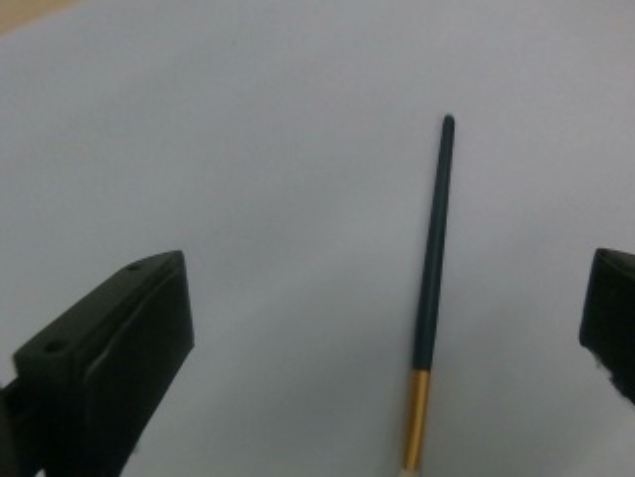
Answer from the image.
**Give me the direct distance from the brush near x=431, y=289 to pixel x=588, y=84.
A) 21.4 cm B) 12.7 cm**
B

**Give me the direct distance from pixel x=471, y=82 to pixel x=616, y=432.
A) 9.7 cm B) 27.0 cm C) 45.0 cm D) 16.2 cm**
D

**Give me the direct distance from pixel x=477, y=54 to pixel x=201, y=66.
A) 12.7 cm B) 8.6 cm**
A

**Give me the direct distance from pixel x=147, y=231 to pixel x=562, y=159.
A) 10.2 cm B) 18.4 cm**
B

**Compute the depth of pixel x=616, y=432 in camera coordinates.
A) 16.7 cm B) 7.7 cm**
A

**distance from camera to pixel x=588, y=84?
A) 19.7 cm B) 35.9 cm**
A

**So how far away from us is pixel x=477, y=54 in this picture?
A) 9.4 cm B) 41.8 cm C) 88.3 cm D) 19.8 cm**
D

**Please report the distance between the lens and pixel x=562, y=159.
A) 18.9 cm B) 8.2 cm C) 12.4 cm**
A

